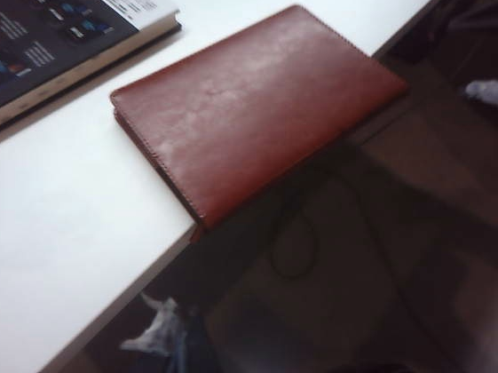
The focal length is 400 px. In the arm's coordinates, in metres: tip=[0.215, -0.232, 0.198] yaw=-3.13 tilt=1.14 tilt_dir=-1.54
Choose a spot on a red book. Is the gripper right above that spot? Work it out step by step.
Red book: pixel (254, 107)
Going straight down, the gripper lands: below the image
Error right in the image ~ 0.027 m
Error up in the image ~ 0.210 m
Image right, in the arm's axes = (cos(yaw), sin(yaw)) = (cos(-3.13), sin(-3.13)) = (-1.000, -0.012)
Image up, in the arm's axes = (-sin(yaw), cos(yaw)) = (0.012, -1.000)
Move = error right * image right + error up * image up = 0.027 * (-1.000, -0.012) + 0.210 * (0.012, -1.000) = (-0.024, -0.210) m
New position = tip + move = (0.215, -0.232) + (-0.024, -0.210) = (0.191, -0.442) m
Distance to move = sqrt((-0.024)**2 + (-0.210)**2) = 0.211 m
Lined up (within 0.02 m)? 0.211 >= 0.02, so no
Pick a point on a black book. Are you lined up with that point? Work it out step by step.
Black book: pixel (27, 31)
Going straight down, the gripper lands: below the image
Error right in the image ~ -0.181 m
Error up in the image ~ 0.293 m
Image right, in the arm's axes = (cos(yaw), sin(yaw)) = (cos(-3.13), sin(-3.13)) = (-1.000, -0.012)
Image up, in the arm's axes = (-sin(yaw), cos(yaw)) = (0.012, -1.000)
Move = error right * image right + error up * image up = -0.181 * (-1.000, -0.012) + 0.293 * (0.012, -1.000) = (0.185, -0.291) m
New position = tip + move = (0.215, -0.232) + (0.185, -0.291) = (0.400, -0.523) m
Distance to move = sqrt(0.185**2 + (-0.291)**2) = 0.345 m
Lined up (within 0.02 m)? 0.345 >= 0.02, so no
